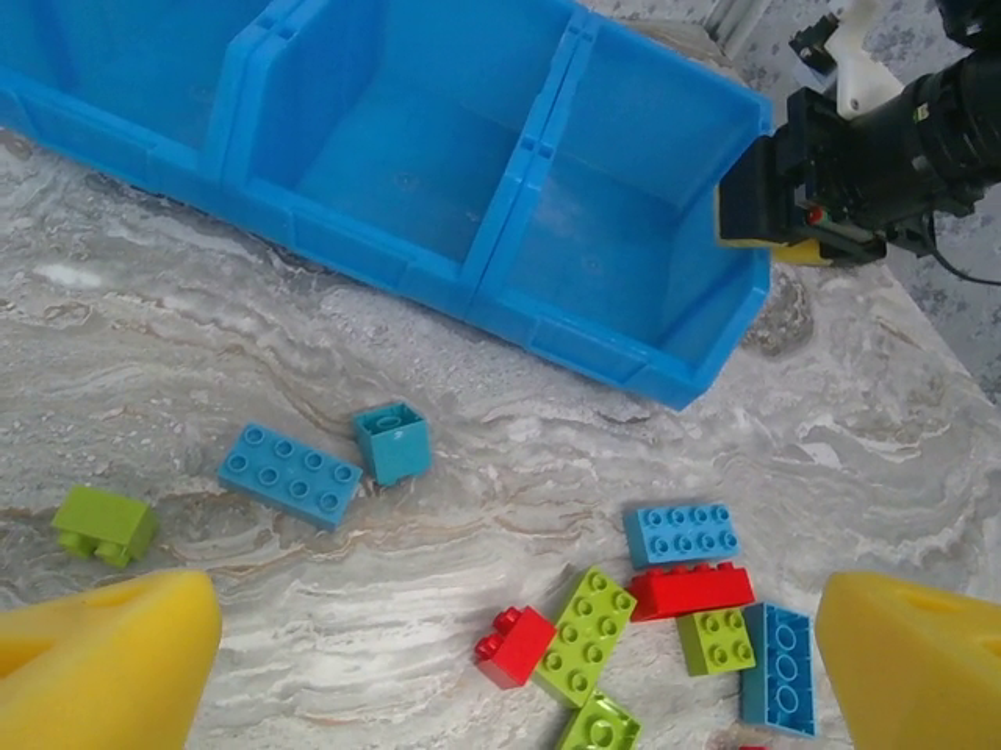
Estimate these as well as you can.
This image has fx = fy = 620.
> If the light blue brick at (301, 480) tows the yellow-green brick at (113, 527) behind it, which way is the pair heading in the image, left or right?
right
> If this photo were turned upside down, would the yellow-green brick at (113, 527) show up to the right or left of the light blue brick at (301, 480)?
right
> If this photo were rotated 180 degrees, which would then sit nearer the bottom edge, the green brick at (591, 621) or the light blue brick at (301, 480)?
the light blue brick
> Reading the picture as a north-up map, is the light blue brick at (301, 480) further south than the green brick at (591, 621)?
no
